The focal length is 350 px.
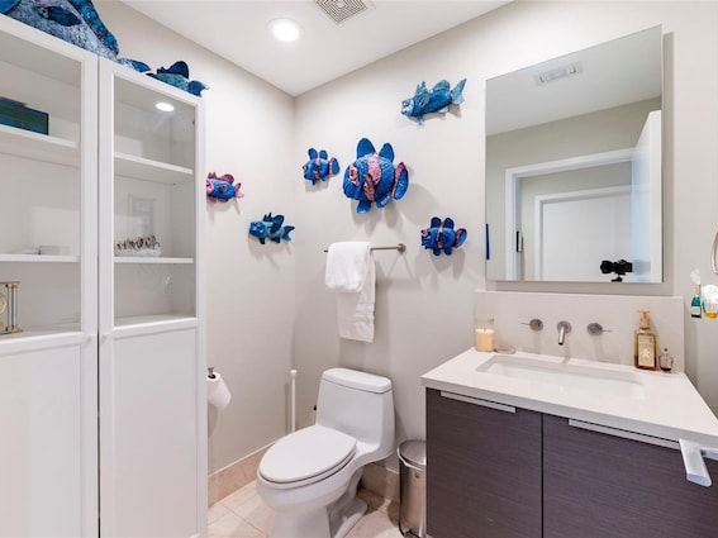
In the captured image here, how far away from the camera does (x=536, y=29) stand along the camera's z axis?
1557 millimetres

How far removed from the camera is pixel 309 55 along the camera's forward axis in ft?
6.40

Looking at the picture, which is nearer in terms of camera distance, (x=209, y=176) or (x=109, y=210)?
(x=109, y=210)

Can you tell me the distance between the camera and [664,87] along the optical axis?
1.32 metres

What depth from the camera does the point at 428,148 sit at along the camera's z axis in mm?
1837

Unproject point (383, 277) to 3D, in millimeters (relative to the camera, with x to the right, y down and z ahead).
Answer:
(135, 49, 1994)

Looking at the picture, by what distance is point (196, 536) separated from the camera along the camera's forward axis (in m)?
1.50

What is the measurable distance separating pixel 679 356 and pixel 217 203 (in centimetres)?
213

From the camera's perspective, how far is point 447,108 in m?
1.78

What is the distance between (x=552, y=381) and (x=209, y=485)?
5.78 ft

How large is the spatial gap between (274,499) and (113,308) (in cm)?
96

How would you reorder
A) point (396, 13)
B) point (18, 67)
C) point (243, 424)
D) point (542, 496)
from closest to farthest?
point (542, 496) < point (18, 67) < point (396, 13) < point (243, 424)

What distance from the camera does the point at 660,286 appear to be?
132 centimetres

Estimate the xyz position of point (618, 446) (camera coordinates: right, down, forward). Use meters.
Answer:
(0.67, 0.45, 0.91)

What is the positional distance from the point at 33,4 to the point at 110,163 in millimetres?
509

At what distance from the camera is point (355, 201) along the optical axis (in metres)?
2.10

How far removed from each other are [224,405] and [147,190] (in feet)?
3.54

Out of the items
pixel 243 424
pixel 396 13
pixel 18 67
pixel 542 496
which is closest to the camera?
pixel 542 496

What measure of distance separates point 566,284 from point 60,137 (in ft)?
6.62

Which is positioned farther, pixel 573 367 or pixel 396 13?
pixel 396 13

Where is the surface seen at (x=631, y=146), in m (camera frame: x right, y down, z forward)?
(1.05, -0.48, 1.37)

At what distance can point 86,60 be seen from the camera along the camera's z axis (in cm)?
121
